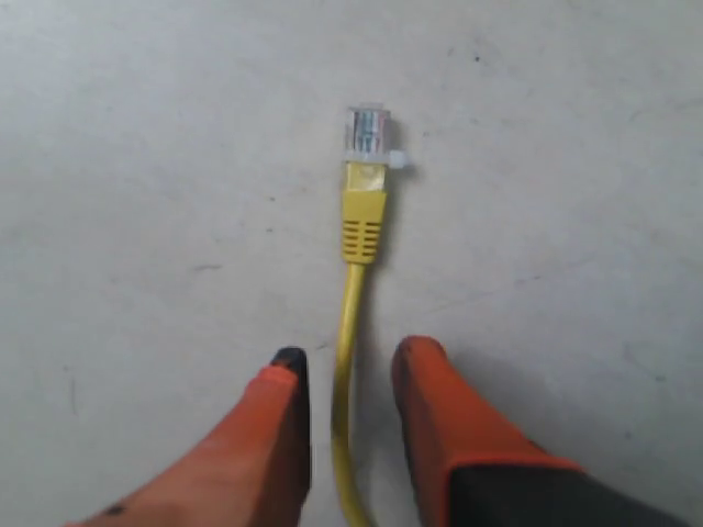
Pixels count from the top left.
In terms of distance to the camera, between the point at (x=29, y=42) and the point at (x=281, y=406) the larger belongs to the point at (x=29, y=42).
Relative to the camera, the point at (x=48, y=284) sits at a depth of 14.7 cm.
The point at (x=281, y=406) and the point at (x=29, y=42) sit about 11.9 cm from each other.
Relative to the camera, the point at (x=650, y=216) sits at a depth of 14.6 cm.
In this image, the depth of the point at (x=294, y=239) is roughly 14.6 cm.
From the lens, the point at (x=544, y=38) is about 14.2 cm away.
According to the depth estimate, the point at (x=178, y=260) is 14.7 cm from the camera.
